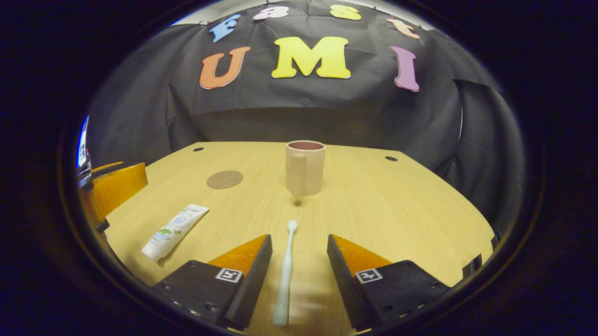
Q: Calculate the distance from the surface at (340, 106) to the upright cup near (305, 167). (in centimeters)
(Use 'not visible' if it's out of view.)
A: about 45.6 centimeters
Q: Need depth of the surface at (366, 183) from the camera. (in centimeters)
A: about 33.5 centimeters
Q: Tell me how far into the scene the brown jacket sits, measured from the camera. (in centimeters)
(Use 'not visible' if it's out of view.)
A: not visible
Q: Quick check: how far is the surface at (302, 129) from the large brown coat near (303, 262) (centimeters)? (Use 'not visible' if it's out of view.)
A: not visible
